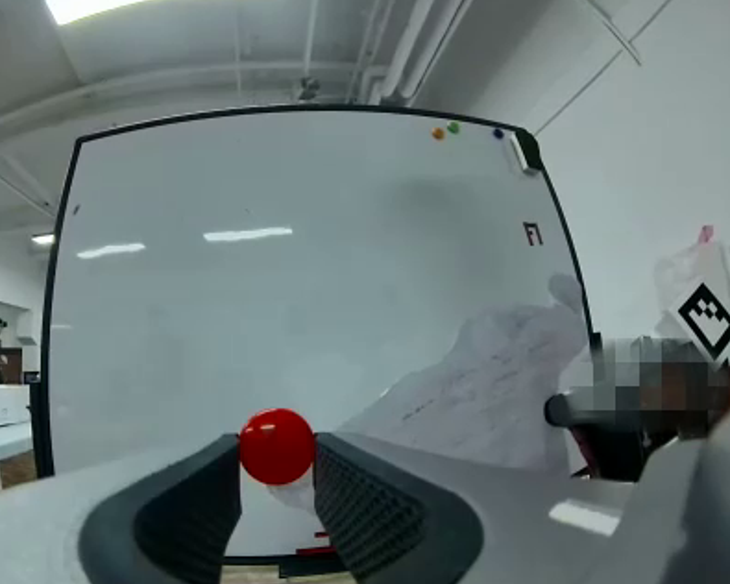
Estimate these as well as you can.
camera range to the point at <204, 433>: 35.9 cm
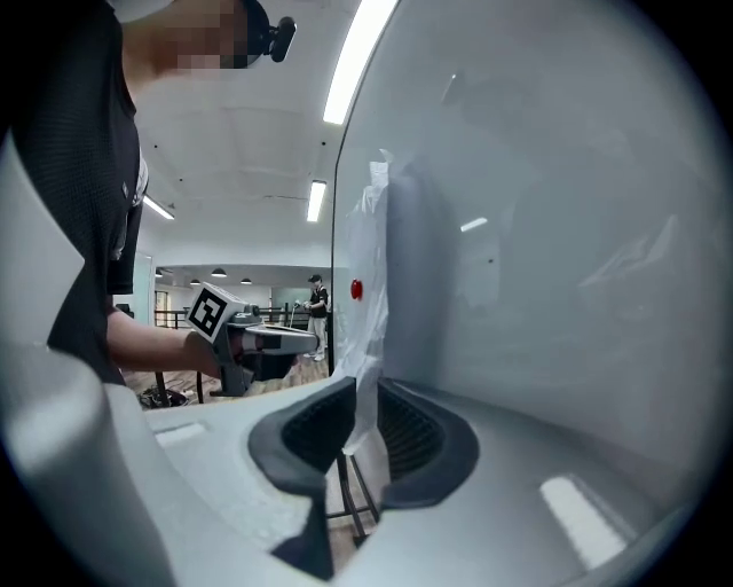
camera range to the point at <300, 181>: 306.9 cm
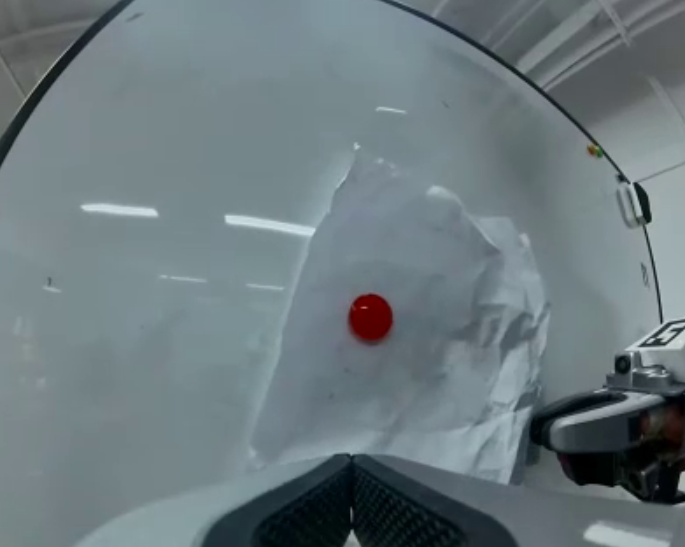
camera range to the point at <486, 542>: 3.4 cm
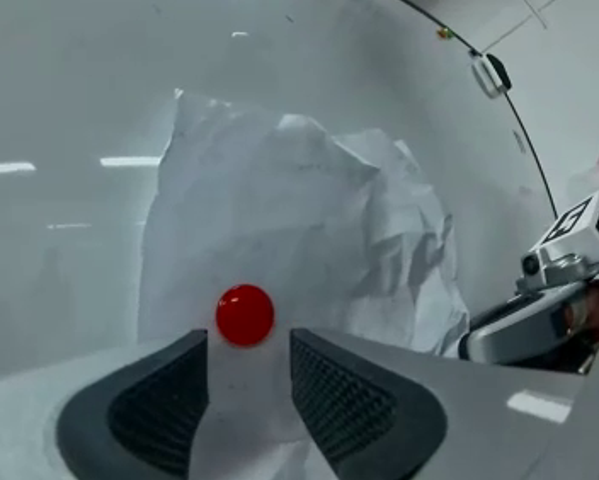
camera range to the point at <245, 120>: 15.9 cm
